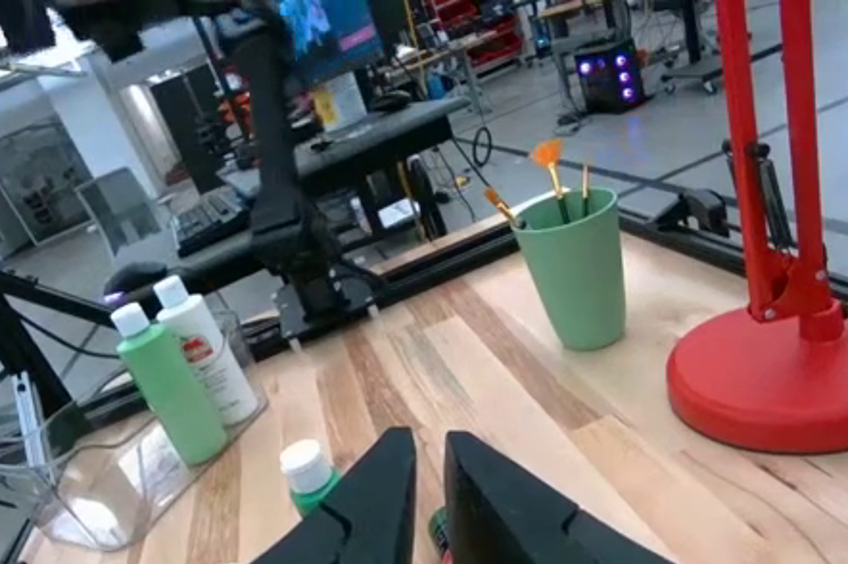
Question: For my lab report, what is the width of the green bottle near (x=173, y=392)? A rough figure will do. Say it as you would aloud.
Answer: five centimetres

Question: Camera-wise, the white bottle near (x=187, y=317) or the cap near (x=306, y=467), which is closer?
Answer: the cap

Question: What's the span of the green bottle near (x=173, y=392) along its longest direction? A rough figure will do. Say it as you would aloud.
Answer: seventeen centimetres

